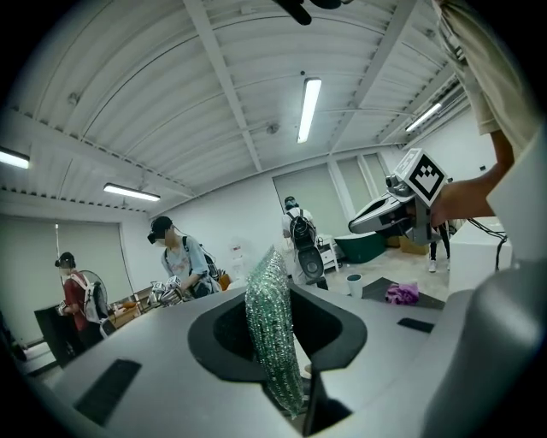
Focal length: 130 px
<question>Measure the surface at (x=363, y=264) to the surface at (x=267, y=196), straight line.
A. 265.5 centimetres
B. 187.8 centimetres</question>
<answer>A</answer>
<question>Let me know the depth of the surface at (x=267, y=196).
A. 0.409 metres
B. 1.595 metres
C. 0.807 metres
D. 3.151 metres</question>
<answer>D</answer>
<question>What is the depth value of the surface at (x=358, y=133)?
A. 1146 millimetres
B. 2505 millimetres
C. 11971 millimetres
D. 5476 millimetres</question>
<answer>B</answer>
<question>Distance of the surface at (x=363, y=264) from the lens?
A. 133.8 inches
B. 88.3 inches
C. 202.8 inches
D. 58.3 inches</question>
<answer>B</answer>
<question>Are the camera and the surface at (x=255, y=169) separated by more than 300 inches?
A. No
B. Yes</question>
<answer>A</answer>
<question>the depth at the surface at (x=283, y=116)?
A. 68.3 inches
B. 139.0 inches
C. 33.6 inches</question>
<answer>A</answer>
